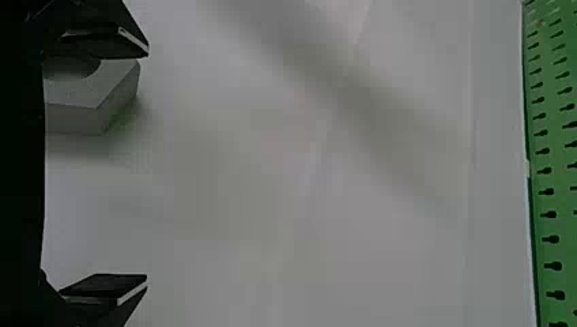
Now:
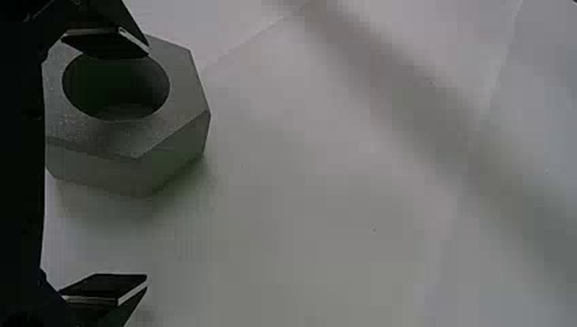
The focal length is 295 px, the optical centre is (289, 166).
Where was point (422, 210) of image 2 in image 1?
[309, 117]
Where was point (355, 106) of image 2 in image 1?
[254, 37]
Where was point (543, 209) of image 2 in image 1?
[394, 106]
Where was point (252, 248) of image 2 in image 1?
[188, 161]
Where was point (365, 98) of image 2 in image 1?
[261, 28]
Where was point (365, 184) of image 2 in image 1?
[266, 103]
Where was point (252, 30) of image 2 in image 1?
out of view
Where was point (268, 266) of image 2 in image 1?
[202, 171]
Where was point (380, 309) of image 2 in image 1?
[282, 187]
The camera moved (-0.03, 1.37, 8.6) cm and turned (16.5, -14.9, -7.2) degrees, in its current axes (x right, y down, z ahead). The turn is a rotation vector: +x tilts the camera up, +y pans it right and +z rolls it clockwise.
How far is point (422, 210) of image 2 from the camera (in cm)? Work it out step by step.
Match in image 1: (309, 117)
Lens distortion: small
With the camera's turn undone = (309, 117) rotated by (-16.5, 14.9, 7.2) degrees = (390, 211)
Shift in x = 390 - 422 = -32 px
Pixels from centre = 390 - 289 = 101 px
Depth = (focal length · move right - pixels from centre · move ahead) / shift = (295 · (-0.03) - 101 · 8.6) / (-32) = (-8.85 - 868.6) / (-32) = -877.45 / (-32) = 27.4 cm
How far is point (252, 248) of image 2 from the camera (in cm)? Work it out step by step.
Match in image 1: (188, 161)
Lens distortion: small
With the camera's turn undone = (188, 161) rotated by (-16.5, 14.9, 7.2) degrees = (263, 238)
Shift in x = 263 - 252 = 11 px
Pixels from centre = 263 - 289 = -26 px
Depth = (focal length · move right - pixels from centre · move ahead) / shift = (295 · (-0.03) - (-26) · 8.6) / 11 = (-8.85 - (-223.6)) / 11 = 214.75 / 11 = 19.5 cm
